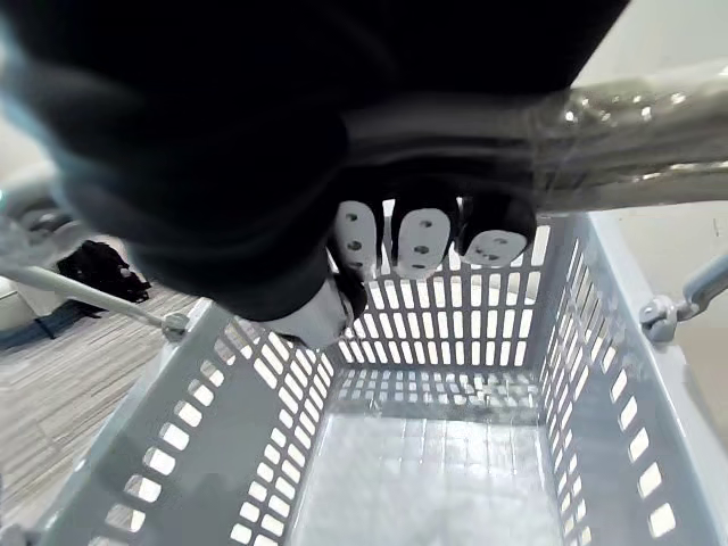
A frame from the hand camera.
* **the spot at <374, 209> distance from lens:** 76 mm.
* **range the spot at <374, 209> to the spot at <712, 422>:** 109 mm.
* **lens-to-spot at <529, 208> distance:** 76 mm.
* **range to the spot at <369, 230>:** 82 mm.
